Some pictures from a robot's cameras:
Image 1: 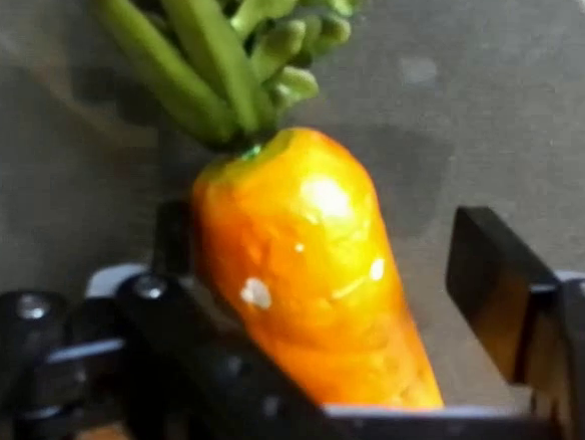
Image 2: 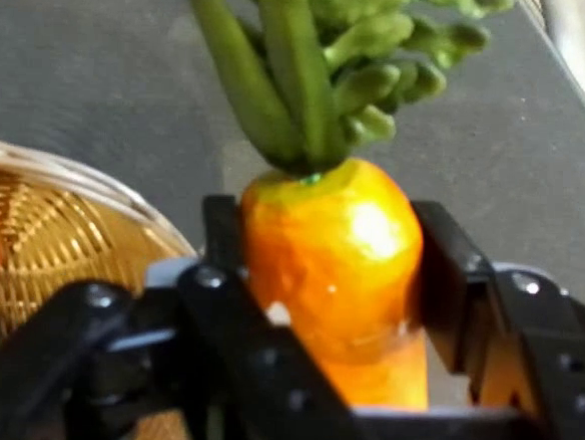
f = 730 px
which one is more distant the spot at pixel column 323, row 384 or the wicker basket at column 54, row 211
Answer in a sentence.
Comparing the spot at pixel column 323, row 384 with the wicker basket at column 54, row 211, the object at greater depth is the wicker basket at column 54, row 211.
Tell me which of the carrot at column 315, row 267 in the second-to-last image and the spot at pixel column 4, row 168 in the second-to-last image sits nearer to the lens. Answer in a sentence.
Of the carrot at column 315, row 267 in the second-to-last image and the spot at pixel column 4, row 168 in the second-to-last image, the camera is closer to the carrot at column 315, row 267 in the second-to-last image.
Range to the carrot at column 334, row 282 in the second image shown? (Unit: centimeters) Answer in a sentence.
The distance between the lens and the carrot at column 334, row 282 in the second image shown is 14.4 cm.
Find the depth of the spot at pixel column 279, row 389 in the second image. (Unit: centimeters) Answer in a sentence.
The depth of the spot at pixel column 279, row 389 in the second image is 9.3 cm.
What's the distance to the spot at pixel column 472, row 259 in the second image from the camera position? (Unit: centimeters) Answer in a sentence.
The camera's distance to the spot at pixel column 472, row 259 in the second image comes out to 14.6 cm.
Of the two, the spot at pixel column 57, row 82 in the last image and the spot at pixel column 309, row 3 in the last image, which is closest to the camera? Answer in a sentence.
Looking at the spot at pixel column 57, row 82 in the last image and the spot at pixel column 309, row 3 in the last image, what sits nearer the lens is the spot at pixel column 309, row 3 in the last image.
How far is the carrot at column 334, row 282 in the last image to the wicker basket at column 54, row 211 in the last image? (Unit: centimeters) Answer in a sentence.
Measured in 3D, the distance from the carrot at column 334, row 282 in the last image to the wicker basket at column 54, row 211 in the last image is 12.2 cm.
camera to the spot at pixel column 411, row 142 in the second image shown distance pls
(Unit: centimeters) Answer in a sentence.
Seen from the camera, the spot at pixel column 411, row 142 in the second image shown lies at a depth of 25.8 cm.
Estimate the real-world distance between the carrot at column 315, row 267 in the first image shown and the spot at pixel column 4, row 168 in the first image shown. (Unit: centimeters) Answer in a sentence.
A string stretched from the carrot at column 315, row 267 in the first image shown to the spot at pixel column 4, row 168 in the first image shown would measure 8.0 cm.
